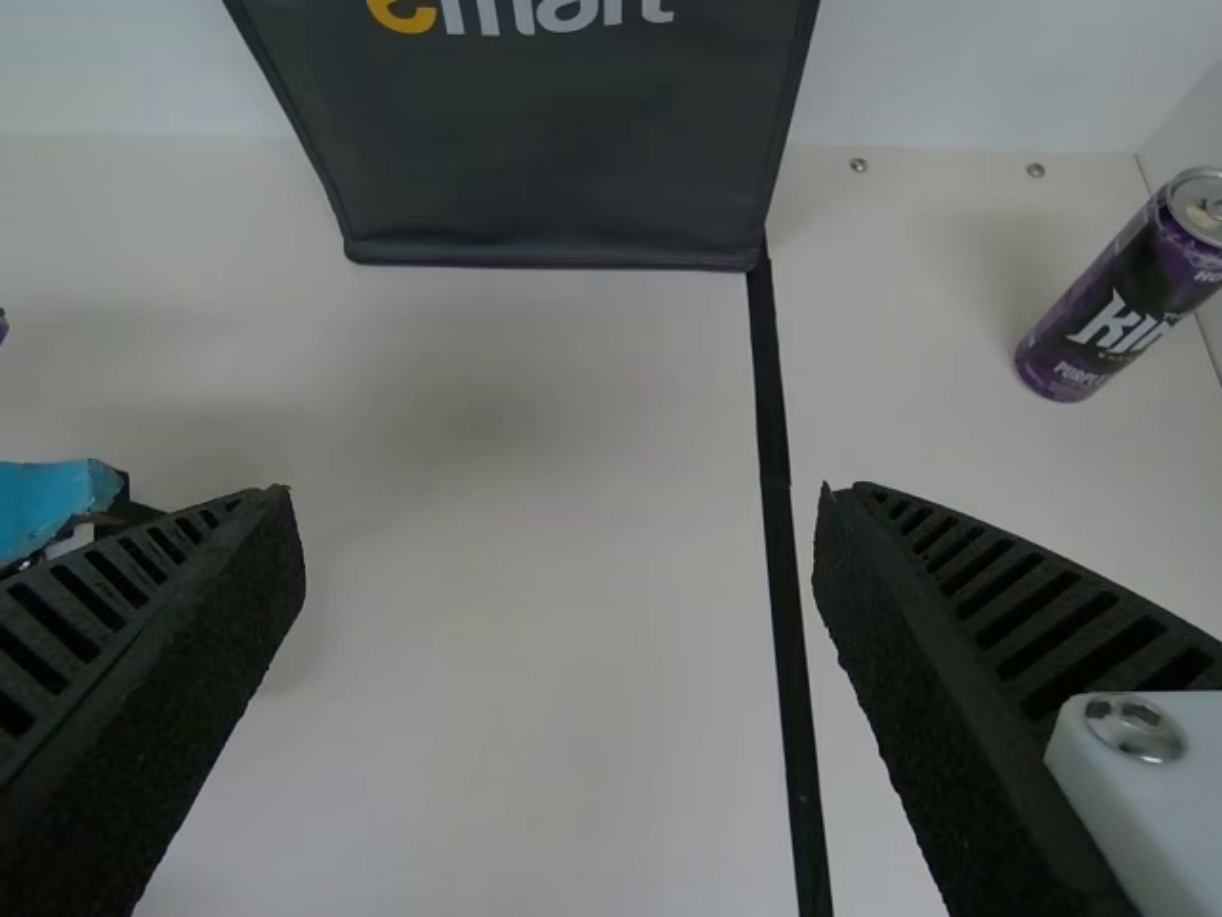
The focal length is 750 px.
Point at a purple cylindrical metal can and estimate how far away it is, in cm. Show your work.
Position in the image: (1127, 298)
Endpoints: (1100, 253), (1173, 326)
Span in pixels = sqrt((1173 - 1100)^2 + (326 - 253)^2) = 103 px
Physical span ≈ 5.6 cm
Distance from the camera = focal length * physical span / span in pixels = 750 * 5.6 / 103 = 40.8 cm
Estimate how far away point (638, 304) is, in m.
0.527
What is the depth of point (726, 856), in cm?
38.3
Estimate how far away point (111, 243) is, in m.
0.541
